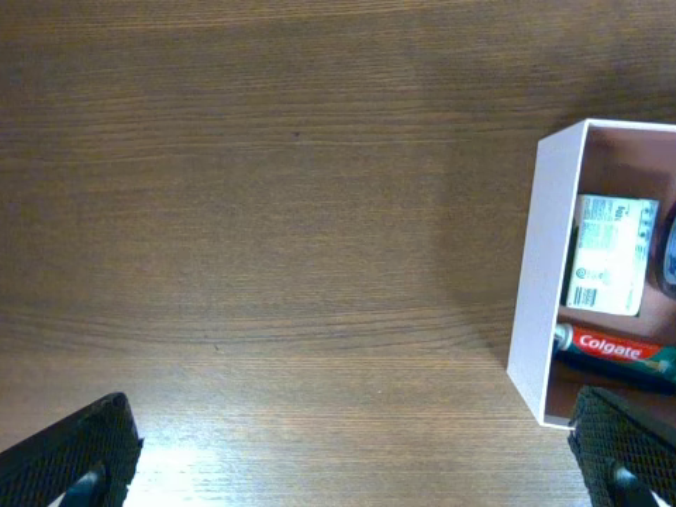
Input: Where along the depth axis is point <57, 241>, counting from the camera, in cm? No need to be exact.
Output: 42
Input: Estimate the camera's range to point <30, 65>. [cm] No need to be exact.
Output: 41
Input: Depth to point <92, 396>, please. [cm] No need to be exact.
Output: 43
